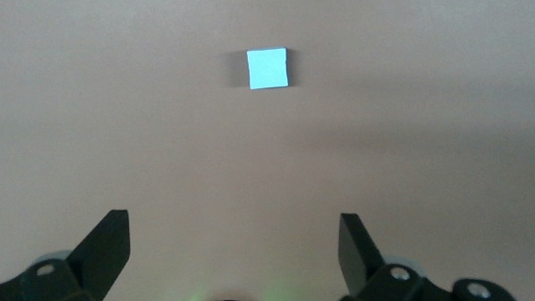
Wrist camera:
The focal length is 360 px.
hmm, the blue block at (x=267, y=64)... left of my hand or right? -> Right.
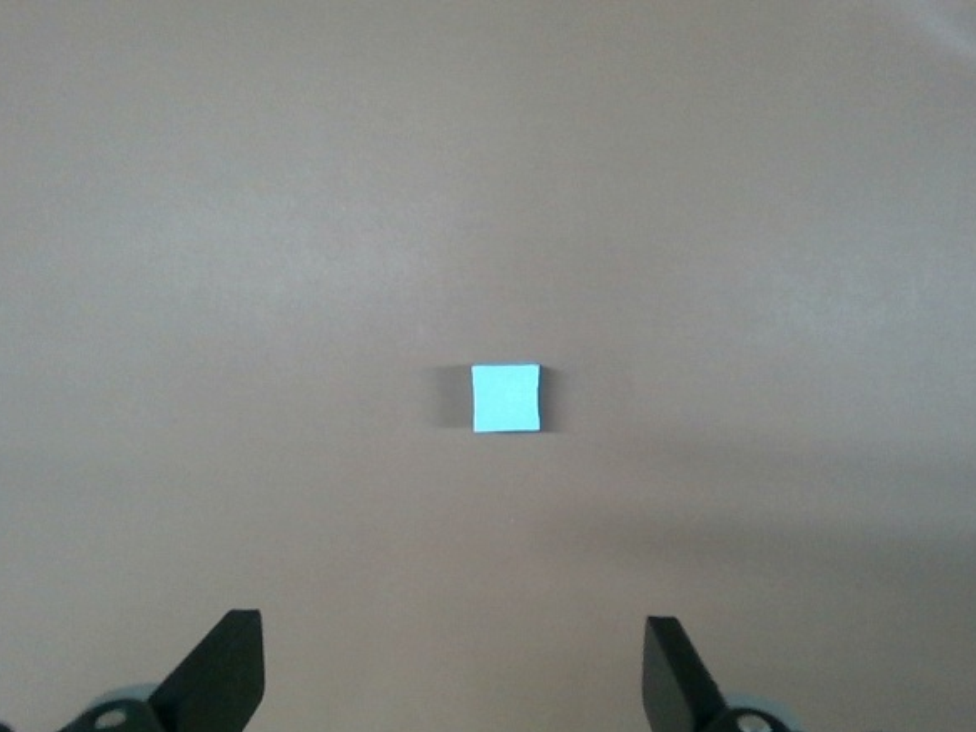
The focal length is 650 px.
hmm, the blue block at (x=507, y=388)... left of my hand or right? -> Right.
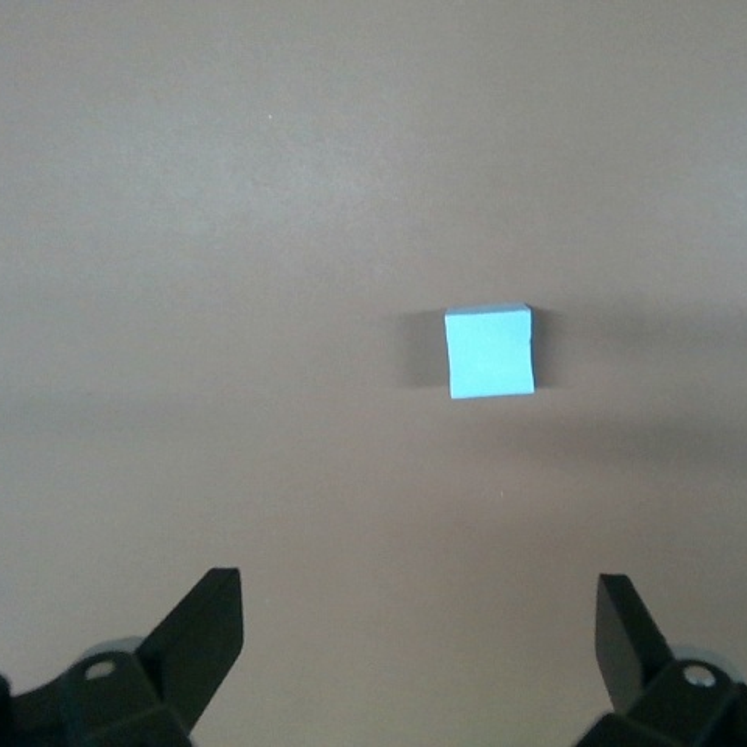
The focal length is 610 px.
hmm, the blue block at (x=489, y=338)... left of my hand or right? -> Right.
